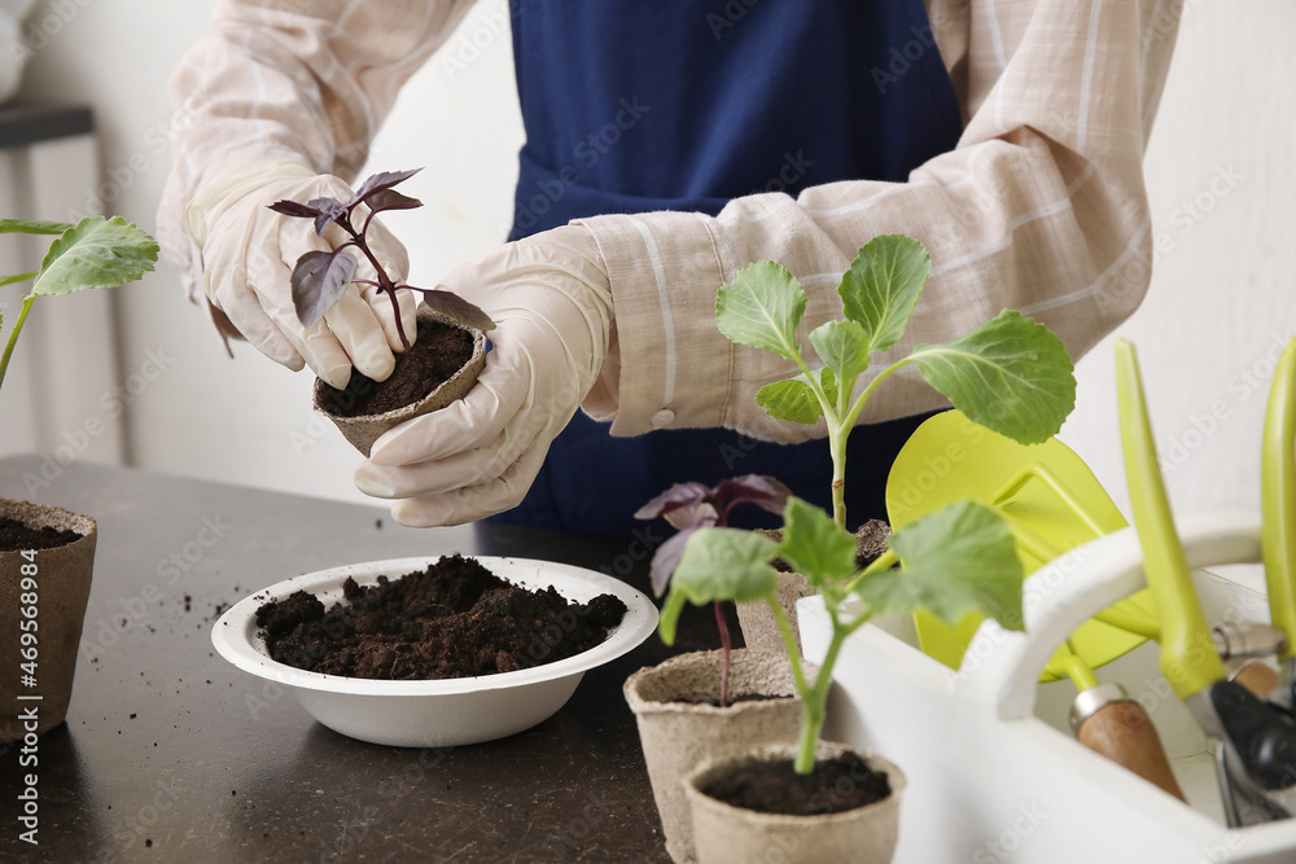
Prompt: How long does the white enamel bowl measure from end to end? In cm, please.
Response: ~14.7 centimeters

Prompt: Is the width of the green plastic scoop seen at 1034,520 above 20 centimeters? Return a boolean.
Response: false

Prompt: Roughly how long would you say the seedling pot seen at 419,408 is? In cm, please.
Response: ~6.1 centimeters

